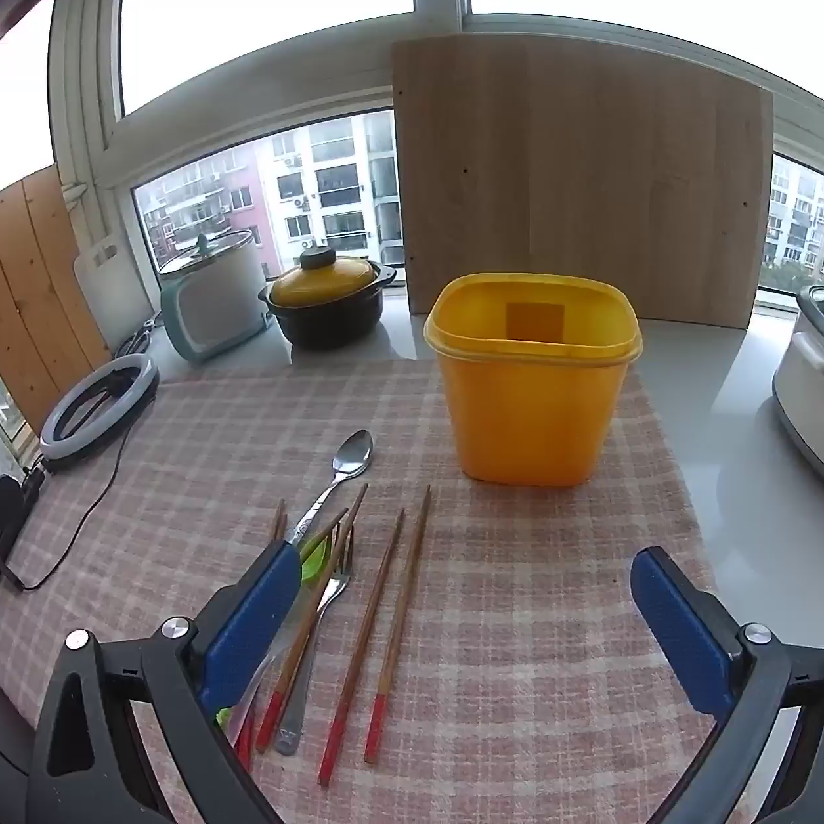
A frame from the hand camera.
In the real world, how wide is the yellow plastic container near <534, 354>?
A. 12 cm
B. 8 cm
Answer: A
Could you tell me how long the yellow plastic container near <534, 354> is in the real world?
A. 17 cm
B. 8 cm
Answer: A
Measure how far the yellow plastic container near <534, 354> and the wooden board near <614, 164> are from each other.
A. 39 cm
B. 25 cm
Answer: A
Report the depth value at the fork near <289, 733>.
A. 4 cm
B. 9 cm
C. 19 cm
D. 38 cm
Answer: C
